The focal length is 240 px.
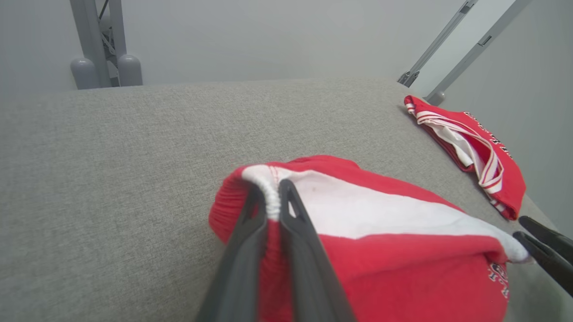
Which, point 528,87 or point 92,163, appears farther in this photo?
point 528,87

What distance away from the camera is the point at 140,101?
22.6 centimetres

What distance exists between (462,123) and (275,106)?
11.29 inches

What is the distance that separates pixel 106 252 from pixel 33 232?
0.140ft

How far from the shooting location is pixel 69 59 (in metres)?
0.396

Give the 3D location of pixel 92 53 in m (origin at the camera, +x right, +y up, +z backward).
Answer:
(-0.348, 0.194, -0.411)

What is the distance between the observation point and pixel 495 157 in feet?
1.043

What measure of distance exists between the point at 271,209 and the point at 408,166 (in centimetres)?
25.4

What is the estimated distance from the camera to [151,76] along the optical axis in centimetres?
50.8

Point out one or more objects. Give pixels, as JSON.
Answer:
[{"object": "cloth", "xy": [380, 256]}]

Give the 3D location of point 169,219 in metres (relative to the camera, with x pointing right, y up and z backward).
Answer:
(-0.077, -0.038, -0.153)

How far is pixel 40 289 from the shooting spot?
10.8 centimetres

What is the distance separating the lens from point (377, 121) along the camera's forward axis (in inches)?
13.36

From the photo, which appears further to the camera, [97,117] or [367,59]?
[367,59]

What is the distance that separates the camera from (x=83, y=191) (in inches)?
5.80

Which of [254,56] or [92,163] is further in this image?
[254,56]

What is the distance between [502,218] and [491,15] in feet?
2.564

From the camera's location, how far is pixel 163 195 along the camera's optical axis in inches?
6.42
